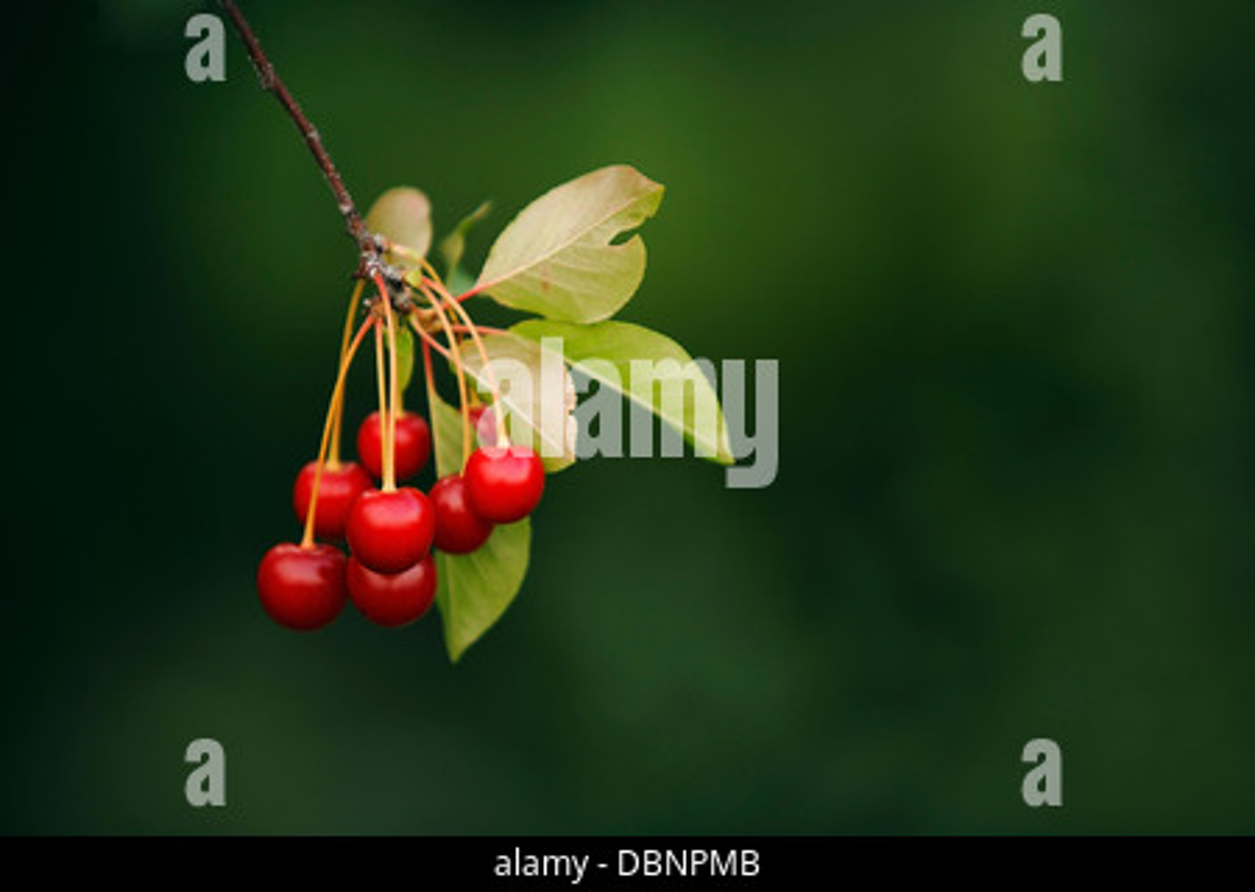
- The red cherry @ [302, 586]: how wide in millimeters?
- roughly 13 millimetres
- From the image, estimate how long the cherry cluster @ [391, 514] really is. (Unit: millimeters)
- roughly 42 millimetres
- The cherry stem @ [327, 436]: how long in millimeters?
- roughly 34 millimetres
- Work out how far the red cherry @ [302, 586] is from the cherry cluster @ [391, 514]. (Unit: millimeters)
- roughly 23 millimetres
